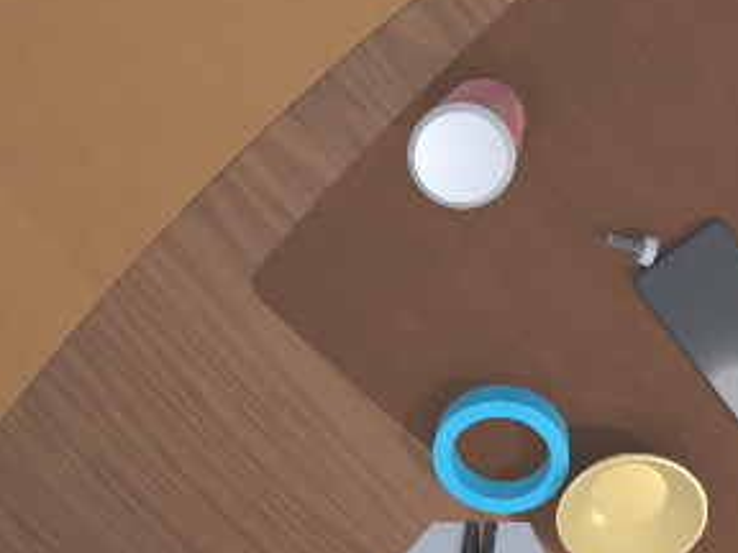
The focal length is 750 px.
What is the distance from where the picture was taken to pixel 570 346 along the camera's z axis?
1.707ft

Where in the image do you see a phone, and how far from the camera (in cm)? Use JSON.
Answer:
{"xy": [731, 323], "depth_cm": 47.8}

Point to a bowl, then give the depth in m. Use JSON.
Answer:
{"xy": [631, 513], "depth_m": 0.555}

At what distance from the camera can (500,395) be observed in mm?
529

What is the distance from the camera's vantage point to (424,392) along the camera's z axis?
56.0cm

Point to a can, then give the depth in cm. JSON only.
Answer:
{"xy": [467, 144], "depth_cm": 35.3}

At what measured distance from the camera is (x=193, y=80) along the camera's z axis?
146.7cm

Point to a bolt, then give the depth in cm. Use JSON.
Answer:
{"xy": [636, 247], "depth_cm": 47.1}

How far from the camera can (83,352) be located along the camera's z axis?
2.038 ft

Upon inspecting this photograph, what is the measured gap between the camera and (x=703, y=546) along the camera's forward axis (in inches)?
21.92

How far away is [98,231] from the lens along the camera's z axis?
1.639 m

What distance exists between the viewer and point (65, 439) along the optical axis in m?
0.664
